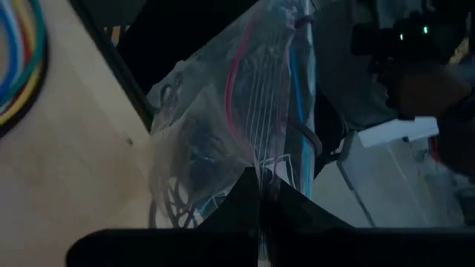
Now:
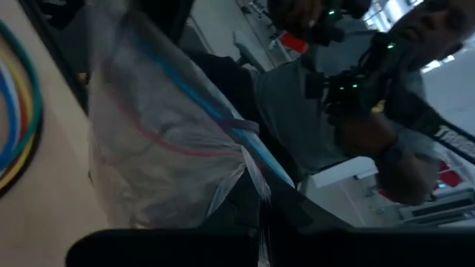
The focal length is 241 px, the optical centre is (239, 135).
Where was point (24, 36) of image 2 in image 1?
out of view
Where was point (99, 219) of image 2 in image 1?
[117, 162]
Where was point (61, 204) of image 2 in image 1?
[74, 142]
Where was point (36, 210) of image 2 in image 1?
[47, 147]
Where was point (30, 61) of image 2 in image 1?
out of view
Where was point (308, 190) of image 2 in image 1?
[352, 148]
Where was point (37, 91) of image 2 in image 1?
[40, 16]
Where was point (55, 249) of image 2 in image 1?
[69, 188]
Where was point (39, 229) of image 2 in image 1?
[52, 167]
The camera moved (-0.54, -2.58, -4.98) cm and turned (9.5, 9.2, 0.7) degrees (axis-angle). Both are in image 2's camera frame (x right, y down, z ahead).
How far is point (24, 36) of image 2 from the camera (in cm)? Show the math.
Match in image 1: out of view, so can't triangulate
Depth ≈ 27.8 cm
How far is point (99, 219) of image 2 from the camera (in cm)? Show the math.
Match in image 1: (117, 162)
Lens distortion: small
Corrected for the turn = (117, 162) rotated by (-9.5, -9.2, -0.7) degrees = (58, 211)
Disparity in x = 58 − 99 = -41 px
Pixels from centre = 58 − 239 = -181 px
Depth = (focal length × move right − pixels from centre × move ahead) ÷ disparity = (241 × (-0.54) − (-181) × (-4.98)) ÷ (-41) = (-130.14 − 901.38) ÷ (-41) = -1031.52 ÷ (-41) = 25.2 cm
